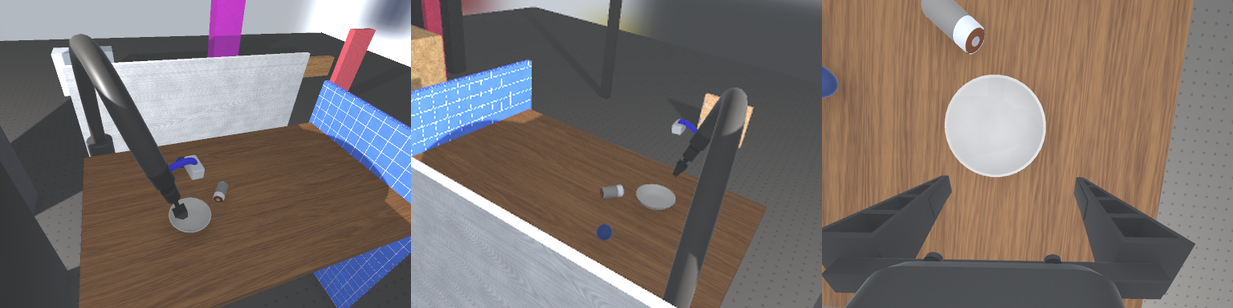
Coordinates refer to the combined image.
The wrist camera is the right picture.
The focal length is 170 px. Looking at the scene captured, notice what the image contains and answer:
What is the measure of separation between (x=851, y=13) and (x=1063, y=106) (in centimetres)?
28.4

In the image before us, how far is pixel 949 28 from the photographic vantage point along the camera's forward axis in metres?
0.182

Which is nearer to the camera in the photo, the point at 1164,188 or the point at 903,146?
the point at 903,146

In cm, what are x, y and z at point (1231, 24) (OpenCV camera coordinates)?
(101.0, -64.4, 84.5)

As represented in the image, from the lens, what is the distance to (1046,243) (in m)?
0.231

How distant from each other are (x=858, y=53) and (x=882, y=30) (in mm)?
41

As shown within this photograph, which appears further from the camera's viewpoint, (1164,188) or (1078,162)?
(1164,188)

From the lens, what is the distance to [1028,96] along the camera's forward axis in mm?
193

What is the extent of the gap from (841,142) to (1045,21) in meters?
0.303

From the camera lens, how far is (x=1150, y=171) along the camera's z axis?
0.220 metres

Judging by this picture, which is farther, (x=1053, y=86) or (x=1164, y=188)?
(x=1164, y=188)

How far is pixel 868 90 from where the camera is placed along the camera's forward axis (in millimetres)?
217

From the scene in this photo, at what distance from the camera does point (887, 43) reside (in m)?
0.211

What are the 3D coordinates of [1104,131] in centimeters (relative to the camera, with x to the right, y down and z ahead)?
(9.8, -2.9, 21.7)

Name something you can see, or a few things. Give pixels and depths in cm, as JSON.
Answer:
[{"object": "bowl", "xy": [995, 126], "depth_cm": 21.4}, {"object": "battery", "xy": [955, 24], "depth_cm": 17.8}]

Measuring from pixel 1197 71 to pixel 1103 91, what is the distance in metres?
1.064

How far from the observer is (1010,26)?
20.8 centimetres

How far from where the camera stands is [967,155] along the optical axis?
0.669 ft
